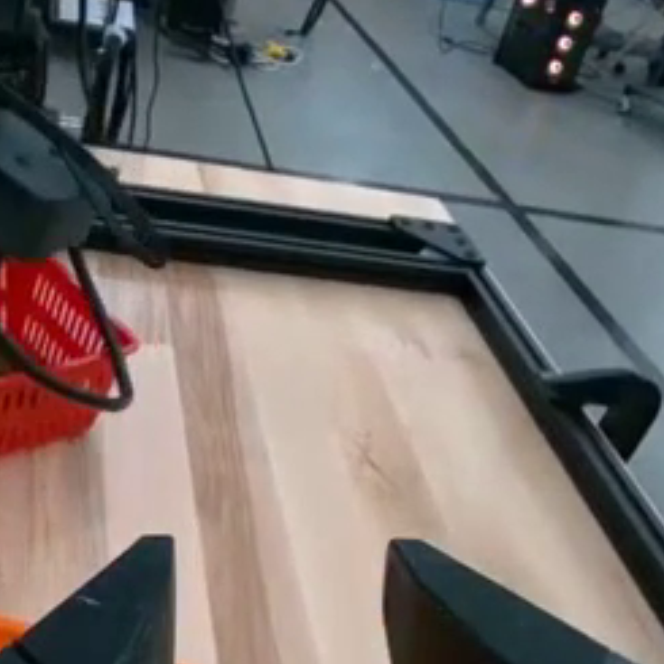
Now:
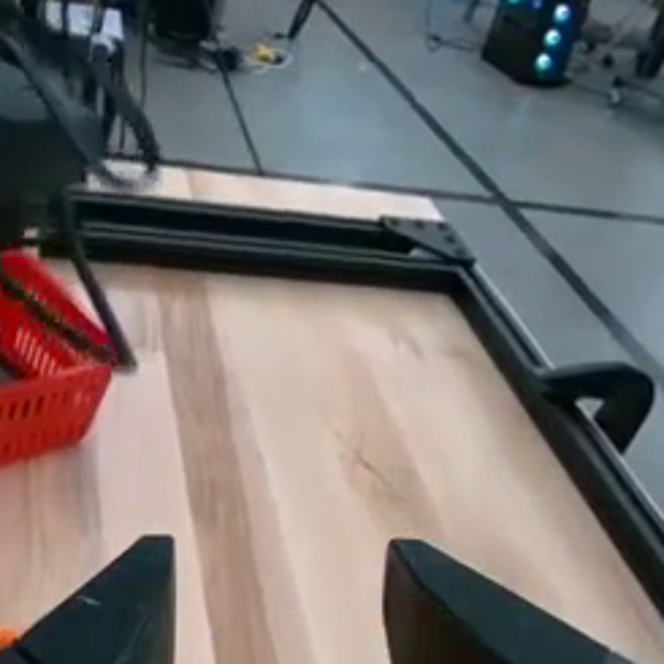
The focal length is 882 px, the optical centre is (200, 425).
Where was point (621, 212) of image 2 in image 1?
[628, 221]
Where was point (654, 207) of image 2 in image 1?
[661, 216]
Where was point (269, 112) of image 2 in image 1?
[280, 108]
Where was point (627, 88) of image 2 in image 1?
[637, 96]
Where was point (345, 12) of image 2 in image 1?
[358, 10]
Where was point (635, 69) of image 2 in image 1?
[646, 77]
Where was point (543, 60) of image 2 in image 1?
[555, 66]
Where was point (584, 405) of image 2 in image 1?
[589, 411]
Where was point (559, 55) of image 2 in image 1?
[571, 61]
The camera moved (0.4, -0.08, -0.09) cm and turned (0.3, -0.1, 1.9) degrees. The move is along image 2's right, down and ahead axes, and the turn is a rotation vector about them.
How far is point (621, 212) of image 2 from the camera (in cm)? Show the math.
In image 1: (628, 221)
Lens distortion: small
Without the rotation = (628, 221) rotated by (-0.3, 0.1, -1.9) degrees = (622, 212)
Shift in x = 622 - 621 = 1 px, too small to triangulate
Depth by eye ≈ 346.4 cm
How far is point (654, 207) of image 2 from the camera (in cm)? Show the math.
In image 1: (661, 216)
Lens distortion: small
Without the rotation = (661, 216) rotated by (-0.3, 0.1, -1.9) degrees = (655, 206)
Shift in x = 655 - 654 = 1 px, too small to triangulate
Depth by eye ≈ 358.5 cm
